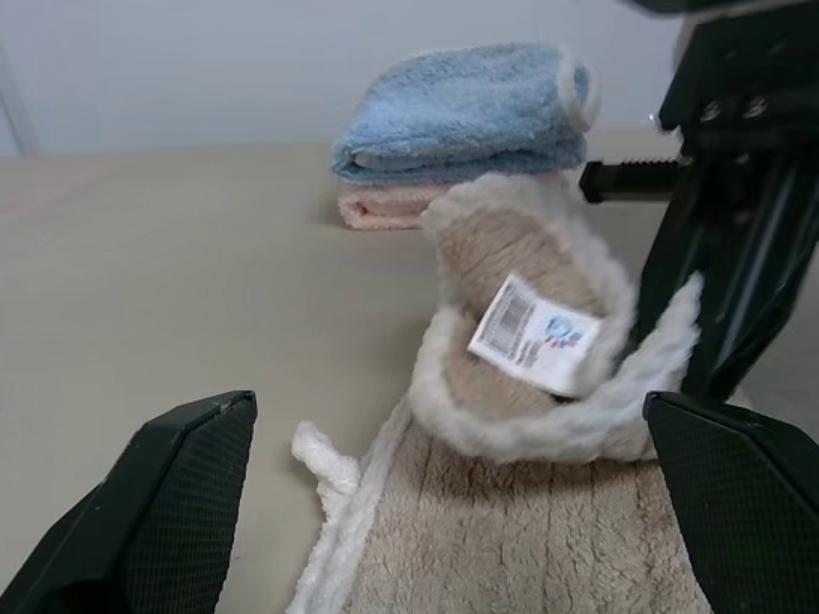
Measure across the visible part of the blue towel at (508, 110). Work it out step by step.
True size ≈ 14.8 cm
Opposite edges: (350, 126), (598, 101)
Size in pixels = √((598 - 350)² + (126 - 101)²) = 249 px
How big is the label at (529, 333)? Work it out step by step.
True size ≈ 3.0 cm
Opposite edges: (486, 309), (581, 362)
Size in pixels = √((581 - 486)² + (362 - 309)²) = 109 px
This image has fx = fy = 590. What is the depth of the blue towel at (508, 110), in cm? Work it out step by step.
Distance = focal length · true size / size in pixels = 590 · 14.8 / 249 = 35.1 cm
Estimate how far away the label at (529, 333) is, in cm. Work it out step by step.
Distance = focal length · true size / size in pixels = 590 · 3.0 / 109 = 16.2 cm
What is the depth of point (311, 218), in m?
0.413
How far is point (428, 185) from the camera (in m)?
0.386
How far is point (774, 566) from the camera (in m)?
0.068
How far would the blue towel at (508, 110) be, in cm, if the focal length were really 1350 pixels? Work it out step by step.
Distance = focal length · true size / size in pixels = 1350 · 14.8 / 249 = 80.2 cm
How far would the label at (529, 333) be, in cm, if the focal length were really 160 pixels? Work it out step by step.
Distance = focal length · true size / size in pixels = 160 · 3.0 / 109 = 4.4 cm
